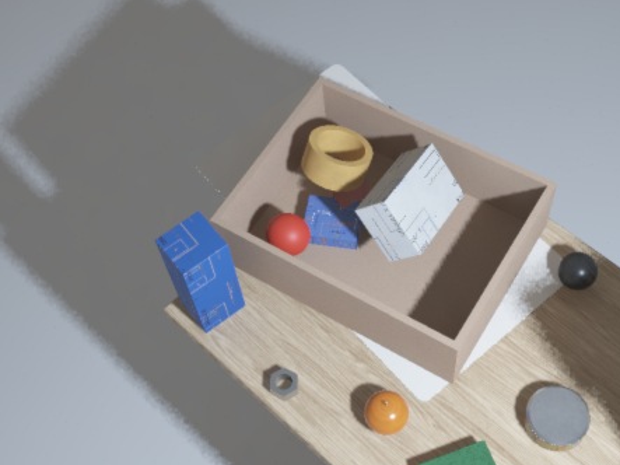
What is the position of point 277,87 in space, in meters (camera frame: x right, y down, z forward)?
(-0.086, -0.386, 2.617)

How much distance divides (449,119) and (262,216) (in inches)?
43.24

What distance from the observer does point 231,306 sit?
1.449 metres

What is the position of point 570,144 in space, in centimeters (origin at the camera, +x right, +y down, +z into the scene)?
(65.0, -21.8, 245.7)

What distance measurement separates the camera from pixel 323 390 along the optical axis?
1401mm

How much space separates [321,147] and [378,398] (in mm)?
404

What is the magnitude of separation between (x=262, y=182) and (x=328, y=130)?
127 millimetres

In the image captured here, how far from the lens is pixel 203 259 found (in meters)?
1.308

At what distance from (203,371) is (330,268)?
32.23 inches

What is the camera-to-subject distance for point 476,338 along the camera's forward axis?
4.554ft

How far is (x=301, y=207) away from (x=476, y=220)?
0.273 meters

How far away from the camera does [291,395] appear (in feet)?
4.566

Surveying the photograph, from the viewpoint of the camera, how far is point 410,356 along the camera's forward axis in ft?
4.571

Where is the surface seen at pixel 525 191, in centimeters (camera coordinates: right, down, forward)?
(31.7, -6.1, 144.5)

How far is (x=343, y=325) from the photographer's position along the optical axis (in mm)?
1447

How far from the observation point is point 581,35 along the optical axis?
2630mm

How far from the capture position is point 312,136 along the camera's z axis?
4.809ft
